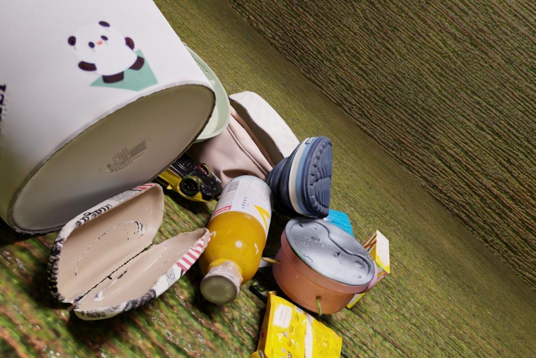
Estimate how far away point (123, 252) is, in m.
0.35
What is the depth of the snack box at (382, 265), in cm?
72.8
